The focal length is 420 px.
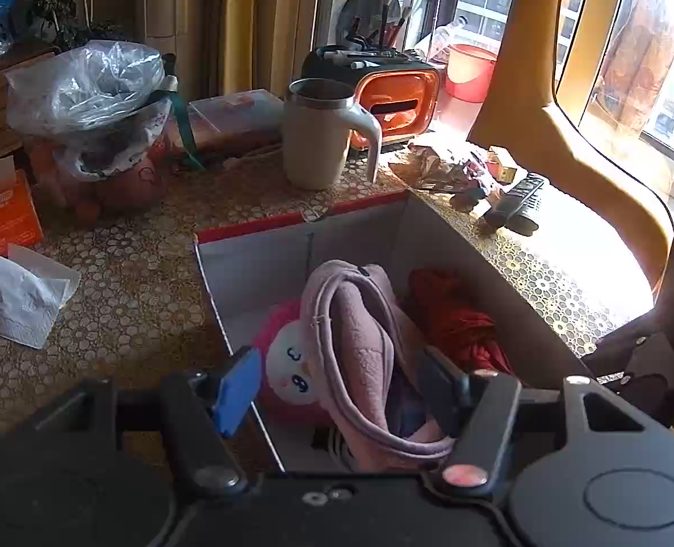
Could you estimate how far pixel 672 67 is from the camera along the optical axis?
1.573 meters

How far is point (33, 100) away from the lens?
30.4cm

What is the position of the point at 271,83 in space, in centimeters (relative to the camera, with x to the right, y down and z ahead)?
(-27.4, -77.9, 160.8)

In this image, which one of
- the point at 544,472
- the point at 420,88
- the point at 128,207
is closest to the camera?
the point at 544,472

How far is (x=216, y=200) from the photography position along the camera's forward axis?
50.9cm

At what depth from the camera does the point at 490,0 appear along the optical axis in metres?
2.216

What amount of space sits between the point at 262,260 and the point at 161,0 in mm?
1515

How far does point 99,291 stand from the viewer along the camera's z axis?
0.383m

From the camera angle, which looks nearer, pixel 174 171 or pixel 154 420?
pixel 154 420

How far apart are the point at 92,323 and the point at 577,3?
1269mm

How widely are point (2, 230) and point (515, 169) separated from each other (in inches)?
28.26

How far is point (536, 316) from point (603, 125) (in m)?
2.095

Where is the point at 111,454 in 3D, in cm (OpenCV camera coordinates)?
(-4.0, 3.2, 6.2)

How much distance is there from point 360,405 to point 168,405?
16.3 cm

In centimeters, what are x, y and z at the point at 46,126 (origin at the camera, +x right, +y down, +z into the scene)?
(-28.0, -13.7, 31.8)

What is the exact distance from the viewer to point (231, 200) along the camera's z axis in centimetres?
51.3

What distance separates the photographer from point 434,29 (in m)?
2.386

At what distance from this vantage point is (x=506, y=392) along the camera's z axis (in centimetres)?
8.8

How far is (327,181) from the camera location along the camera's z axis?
1.792 feet

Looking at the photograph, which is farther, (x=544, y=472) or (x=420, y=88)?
(x=420, y=88)

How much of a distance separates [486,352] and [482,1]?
9.298 feet

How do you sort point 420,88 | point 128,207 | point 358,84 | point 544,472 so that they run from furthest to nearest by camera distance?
1. point 420,88
2. point 358,84
3. point 128,207
4. point 544,472

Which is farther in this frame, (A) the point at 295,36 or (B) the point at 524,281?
(A) the point at 295,36
